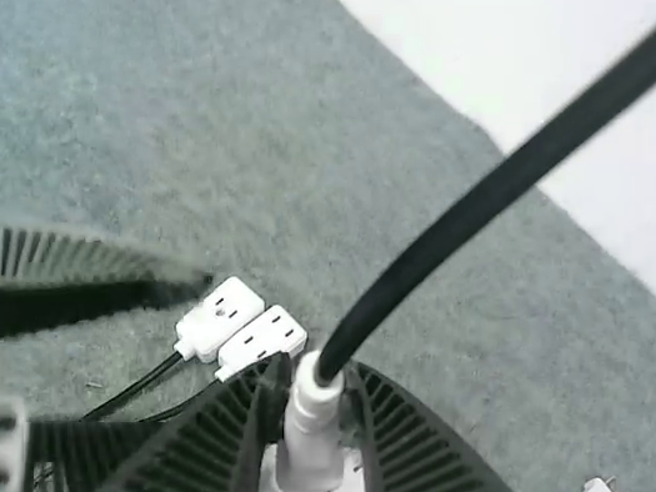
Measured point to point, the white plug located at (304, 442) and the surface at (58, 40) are 466mm apart.
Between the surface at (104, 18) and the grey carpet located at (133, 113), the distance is 120mm.
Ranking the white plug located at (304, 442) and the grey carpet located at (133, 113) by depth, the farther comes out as the grey carpet.
